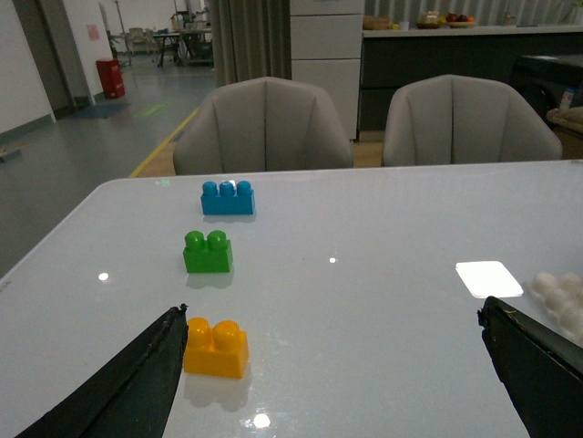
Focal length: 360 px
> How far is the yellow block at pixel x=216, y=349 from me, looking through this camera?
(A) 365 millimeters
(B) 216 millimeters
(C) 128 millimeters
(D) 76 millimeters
A
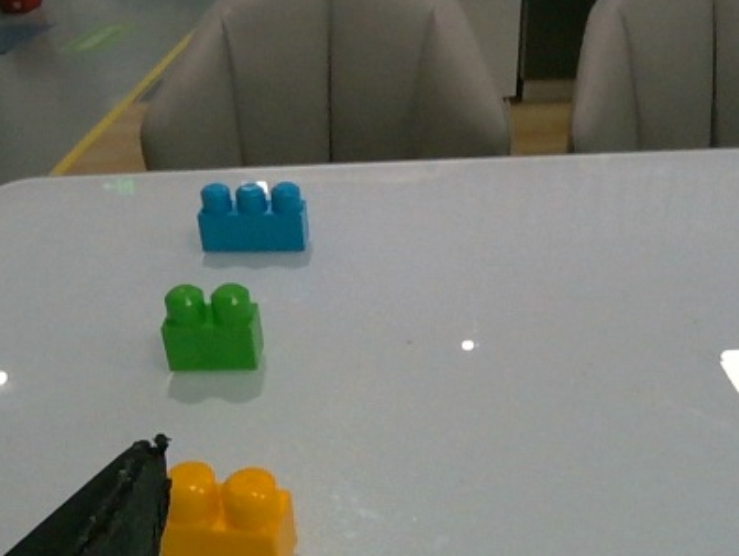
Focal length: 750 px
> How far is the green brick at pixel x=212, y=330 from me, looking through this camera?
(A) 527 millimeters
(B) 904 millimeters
A
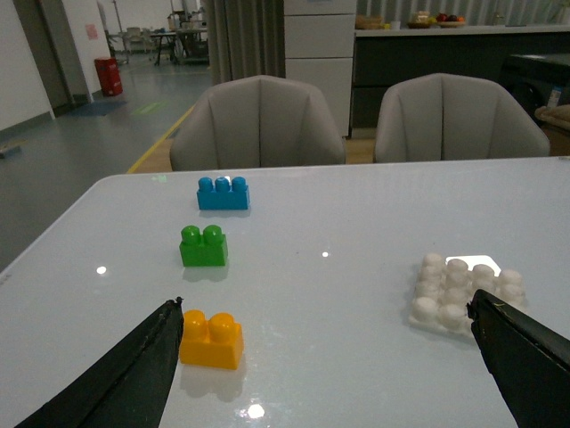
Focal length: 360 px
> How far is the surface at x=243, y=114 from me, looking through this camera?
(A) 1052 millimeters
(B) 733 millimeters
A
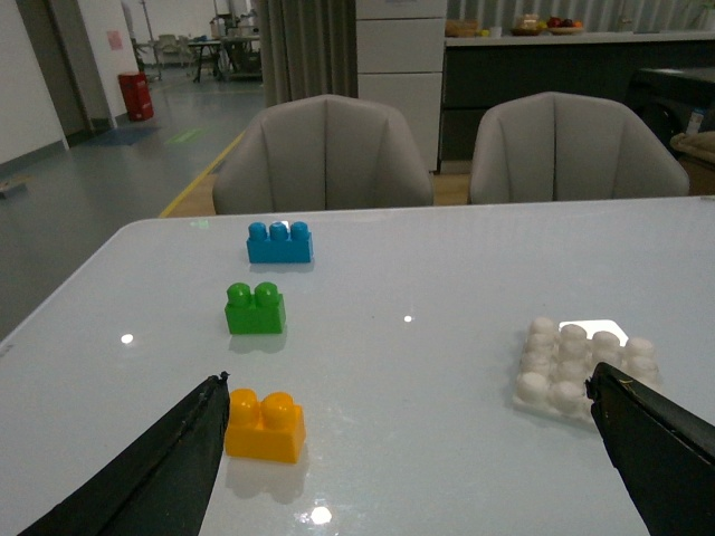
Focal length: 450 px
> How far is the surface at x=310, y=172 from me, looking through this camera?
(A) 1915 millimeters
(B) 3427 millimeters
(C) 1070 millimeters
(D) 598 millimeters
C
